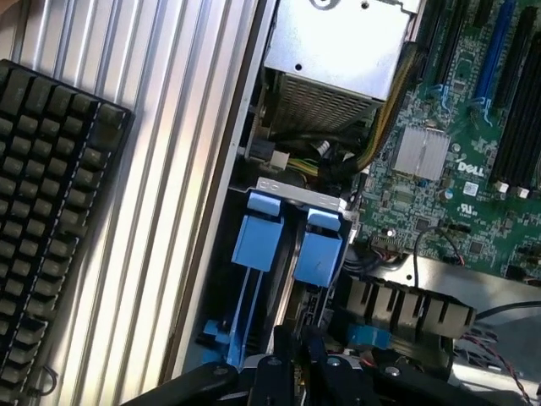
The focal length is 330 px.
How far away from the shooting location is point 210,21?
313 mm

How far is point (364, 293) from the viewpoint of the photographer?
24.2cm

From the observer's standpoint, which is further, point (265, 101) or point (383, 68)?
point (265, 101)

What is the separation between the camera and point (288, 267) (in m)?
0.183

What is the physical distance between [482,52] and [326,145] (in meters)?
0.166

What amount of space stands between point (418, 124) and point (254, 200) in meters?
0.213

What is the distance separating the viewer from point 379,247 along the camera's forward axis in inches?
12.12

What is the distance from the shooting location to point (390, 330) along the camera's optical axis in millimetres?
242

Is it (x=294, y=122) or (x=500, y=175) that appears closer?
(x=294, y=122)

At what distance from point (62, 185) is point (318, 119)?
0.741 ft

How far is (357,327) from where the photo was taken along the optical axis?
0.237 metres

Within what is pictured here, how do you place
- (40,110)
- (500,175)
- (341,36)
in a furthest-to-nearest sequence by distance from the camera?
(500,175) > (40,110) > (341,36)

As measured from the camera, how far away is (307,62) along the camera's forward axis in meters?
0.156

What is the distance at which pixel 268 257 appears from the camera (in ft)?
0.566

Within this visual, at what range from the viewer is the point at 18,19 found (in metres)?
0.305

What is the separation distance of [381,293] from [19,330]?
12.44 inches

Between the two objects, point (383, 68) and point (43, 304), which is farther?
point (43, 304)

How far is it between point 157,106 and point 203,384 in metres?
0.282

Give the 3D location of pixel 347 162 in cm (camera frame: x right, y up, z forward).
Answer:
(5.6, 3.1, 23.8)

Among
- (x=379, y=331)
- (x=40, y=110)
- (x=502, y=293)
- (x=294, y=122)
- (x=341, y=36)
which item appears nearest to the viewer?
(x=341, y=36)

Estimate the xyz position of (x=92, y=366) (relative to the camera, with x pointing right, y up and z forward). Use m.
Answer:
(-0.185, -0.167, 0.344)

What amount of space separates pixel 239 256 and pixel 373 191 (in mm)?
181

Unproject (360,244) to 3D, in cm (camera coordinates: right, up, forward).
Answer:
(8.5, -3.6, 31.3)
